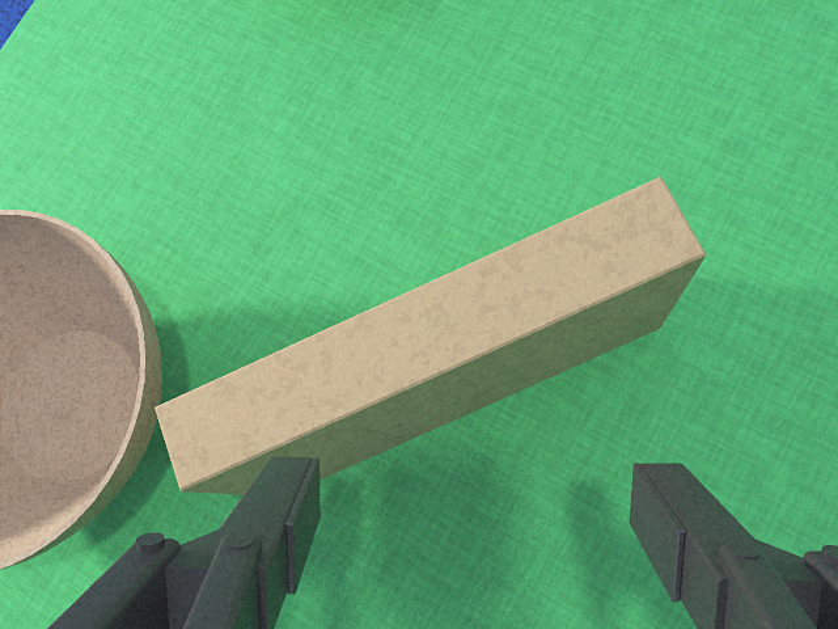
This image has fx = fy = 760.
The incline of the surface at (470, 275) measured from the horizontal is 0 deg.
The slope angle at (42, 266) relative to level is 60 deg.
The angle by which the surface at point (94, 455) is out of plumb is 90 deg.
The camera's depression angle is 73 deg.
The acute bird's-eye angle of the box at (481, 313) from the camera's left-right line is 23 deg.
